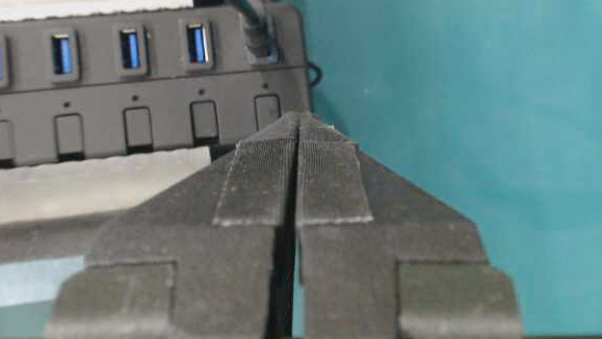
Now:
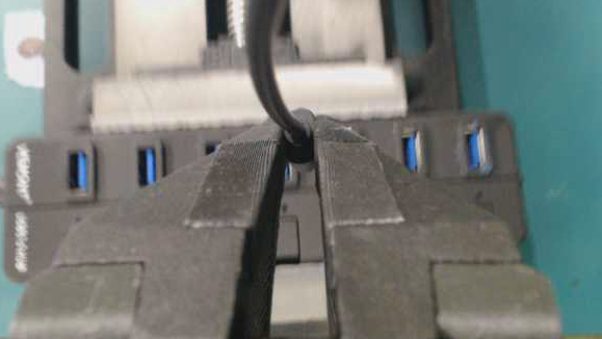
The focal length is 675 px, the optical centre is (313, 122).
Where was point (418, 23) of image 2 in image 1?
out of view
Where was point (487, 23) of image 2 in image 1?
out of view
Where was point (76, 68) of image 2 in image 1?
out of view
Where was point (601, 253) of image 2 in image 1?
[413, 146]
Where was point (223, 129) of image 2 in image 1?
[1, 26]
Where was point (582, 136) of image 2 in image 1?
[397, 35]
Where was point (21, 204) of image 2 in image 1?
out of view
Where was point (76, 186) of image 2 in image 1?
out of view
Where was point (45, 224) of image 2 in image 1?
out of view
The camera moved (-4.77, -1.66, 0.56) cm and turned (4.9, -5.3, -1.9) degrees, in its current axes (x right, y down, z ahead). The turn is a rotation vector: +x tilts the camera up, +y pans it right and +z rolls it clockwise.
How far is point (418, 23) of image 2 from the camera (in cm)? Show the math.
In image 1: out of view, so can't triangulate
Depth by eye ~ 28.4 cm
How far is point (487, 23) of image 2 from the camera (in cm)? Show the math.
In image 1: out of view, so can't triangulate
Depth by eye ~ 28.4 cm
